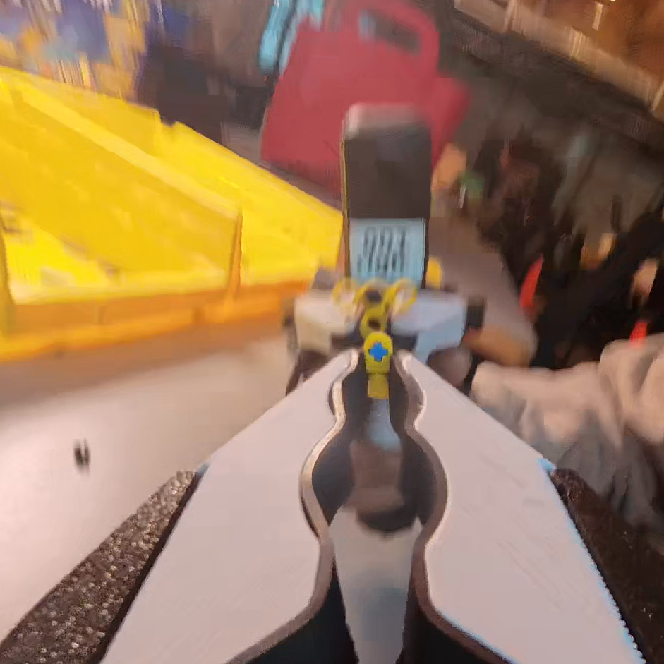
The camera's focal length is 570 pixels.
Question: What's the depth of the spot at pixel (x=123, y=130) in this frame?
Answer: 28.9 inches

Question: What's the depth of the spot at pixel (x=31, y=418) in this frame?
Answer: 12.9 inches

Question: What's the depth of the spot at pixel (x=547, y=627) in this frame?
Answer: 2.5 inches

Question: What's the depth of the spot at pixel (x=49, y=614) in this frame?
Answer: 2.8 inches

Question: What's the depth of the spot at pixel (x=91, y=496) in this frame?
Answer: 11.3 inches

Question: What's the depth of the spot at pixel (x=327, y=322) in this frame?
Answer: 7.1 inches

